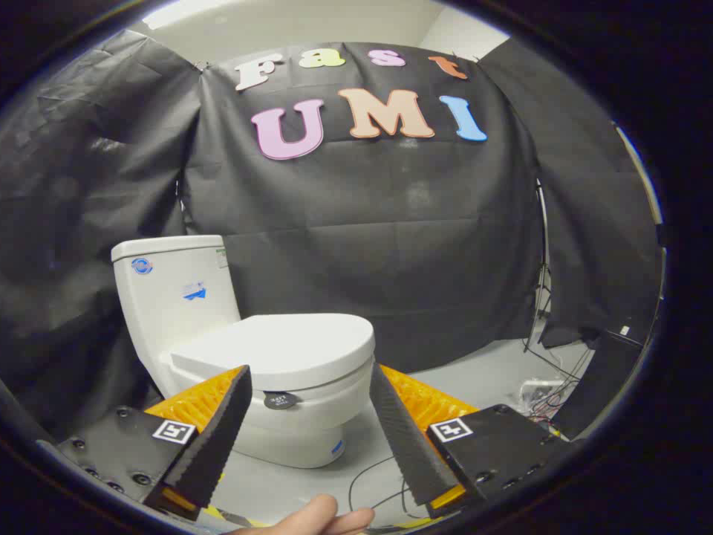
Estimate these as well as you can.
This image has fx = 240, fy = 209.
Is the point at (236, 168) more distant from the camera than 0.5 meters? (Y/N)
Y.
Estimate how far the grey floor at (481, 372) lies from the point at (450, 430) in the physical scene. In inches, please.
37.0 inches.
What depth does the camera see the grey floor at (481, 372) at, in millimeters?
783 millimeters.
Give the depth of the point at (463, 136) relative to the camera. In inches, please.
29.8 inches.
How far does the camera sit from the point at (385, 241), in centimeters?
81.8 centimeters.
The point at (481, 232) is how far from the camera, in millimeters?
814 millimeters.
